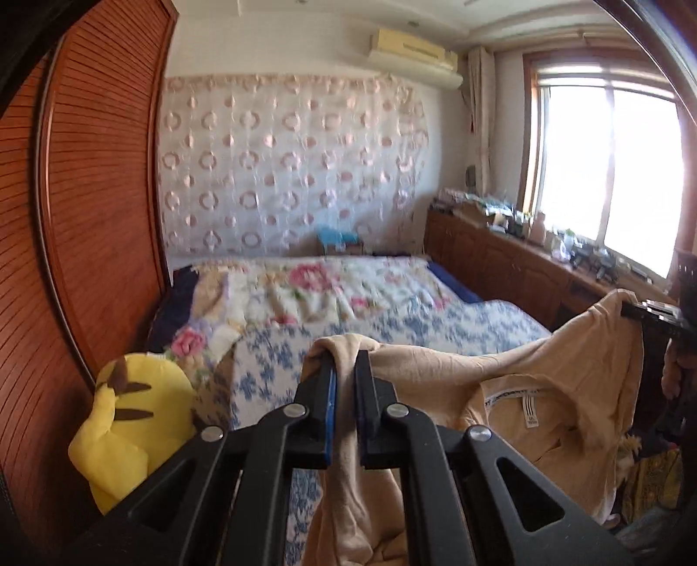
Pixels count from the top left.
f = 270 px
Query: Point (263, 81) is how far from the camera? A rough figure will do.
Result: Roughly 1.5 m.
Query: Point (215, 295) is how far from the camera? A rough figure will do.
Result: Roughly 1.0 m.
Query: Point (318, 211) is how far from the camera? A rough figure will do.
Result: Roughly 2.1 m.
